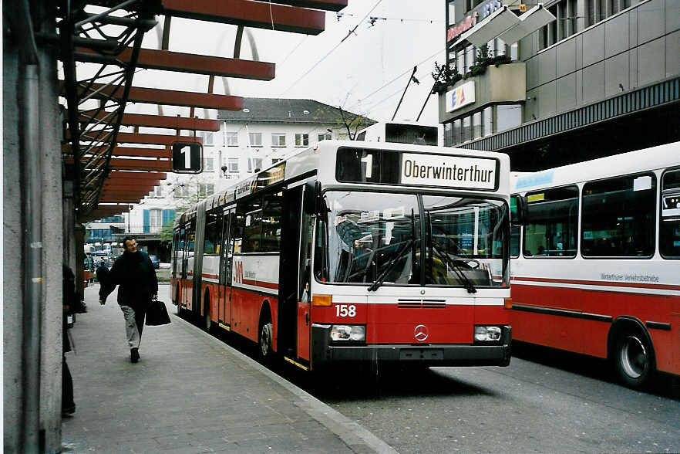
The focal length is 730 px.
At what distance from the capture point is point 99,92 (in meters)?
10.9

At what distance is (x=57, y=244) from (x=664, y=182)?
6919mm

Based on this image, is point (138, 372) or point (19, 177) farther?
point (138, 372)

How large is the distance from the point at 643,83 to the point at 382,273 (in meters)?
17.0

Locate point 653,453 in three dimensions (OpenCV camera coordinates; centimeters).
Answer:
(266, 192, 619)

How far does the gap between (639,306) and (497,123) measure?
23.4m

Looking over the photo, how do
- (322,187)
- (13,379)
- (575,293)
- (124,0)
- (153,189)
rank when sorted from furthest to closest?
(153,189) > (575,293) > (322,187) > (124,0) > (13,379)

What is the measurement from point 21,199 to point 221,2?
4.26 m

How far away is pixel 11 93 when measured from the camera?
5.48m

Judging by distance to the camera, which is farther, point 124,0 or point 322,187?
point 322,187

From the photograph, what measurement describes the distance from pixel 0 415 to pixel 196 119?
12.4 m

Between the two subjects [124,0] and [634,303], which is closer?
[124,0]

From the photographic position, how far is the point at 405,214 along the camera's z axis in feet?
28.1

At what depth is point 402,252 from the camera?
8430 mm

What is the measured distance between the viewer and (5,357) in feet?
17.9

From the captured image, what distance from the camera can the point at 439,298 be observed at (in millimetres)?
8484

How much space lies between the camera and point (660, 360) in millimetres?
8695

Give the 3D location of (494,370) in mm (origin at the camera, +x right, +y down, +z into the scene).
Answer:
(2343, 2167, 11047)

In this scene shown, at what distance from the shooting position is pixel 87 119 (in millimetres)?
13461

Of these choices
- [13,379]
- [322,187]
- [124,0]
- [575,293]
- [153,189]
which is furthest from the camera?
[153,189]

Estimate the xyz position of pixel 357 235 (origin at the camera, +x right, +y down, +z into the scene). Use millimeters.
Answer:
(198, 92, 8312)

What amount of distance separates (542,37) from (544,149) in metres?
4.72

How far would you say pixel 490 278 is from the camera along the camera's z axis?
8750 millimetres
